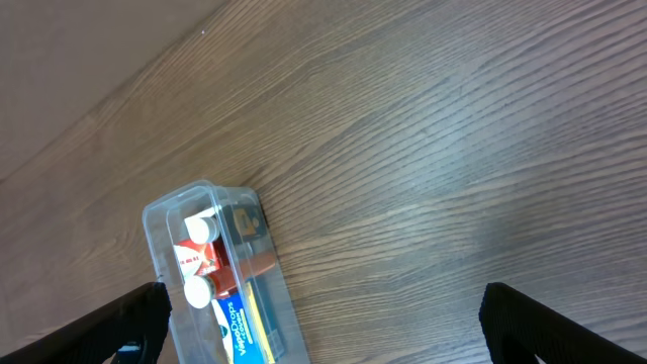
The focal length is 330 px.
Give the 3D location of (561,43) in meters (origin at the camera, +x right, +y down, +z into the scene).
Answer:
(0.237, -0.135, 0.320)

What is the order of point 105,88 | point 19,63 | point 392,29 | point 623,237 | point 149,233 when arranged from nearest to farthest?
point 623,237
point 392,29
point 149,233
point 19,63
point 105,88

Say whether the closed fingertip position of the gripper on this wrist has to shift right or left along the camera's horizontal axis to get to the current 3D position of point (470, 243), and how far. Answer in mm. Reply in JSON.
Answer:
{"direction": "right", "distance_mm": 166}

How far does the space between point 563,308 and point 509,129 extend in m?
0.188

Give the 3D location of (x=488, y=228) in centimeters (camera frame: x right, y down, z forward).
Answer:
(18.1, 5.1, 35.2)

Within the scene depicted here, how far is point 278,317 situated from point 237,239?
4.80 inches

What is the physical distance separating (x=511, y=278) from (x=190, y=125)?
1.621 feet

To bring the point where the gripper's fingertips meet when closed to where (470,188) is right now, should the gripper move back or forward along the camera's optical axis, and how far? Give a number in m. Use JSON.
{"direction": "forward", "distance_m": 0.264}

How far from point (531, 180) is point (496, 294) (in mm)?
302

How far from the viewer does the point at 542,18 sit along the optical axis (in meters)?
0.326

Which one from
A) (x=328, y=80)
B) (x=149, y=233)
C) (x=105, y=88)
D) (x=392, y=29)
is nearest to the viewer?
(x=392, y=29)

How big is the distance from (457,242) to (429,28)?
244 millimetres

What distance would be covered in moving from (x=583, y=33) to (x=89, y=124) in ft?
2.597

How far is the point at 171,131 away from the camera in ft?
1.812

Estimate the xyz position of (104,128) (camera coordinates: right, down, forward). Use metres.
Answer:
(-0.418, -0.100, 0.630)

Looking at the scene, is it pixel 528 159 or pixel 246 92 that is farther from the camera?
pixel 246 92

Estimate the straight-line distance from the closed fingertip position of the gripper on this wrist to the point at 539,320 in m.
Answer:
0.054

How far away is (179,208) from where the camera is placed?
0.452 m

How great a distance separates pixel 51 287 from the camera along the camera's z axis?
72.8cm

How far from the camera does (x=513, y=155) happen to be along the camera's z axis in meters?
0.340

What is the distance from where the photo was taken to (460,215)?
36.4 cm

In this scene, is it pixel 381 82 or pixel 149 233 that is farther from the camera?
pixel 149 233

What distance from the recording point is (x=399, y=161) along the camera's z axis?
1.283 feet

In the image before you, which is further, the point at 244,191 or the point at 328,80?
the point at 244,191

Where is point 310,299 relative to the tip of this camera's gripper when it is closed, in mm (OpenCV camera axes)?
(-13, 128, 353)

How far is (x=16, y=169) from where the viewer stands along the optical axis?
0.777 metres

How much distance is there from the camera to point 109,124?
2.046 feet
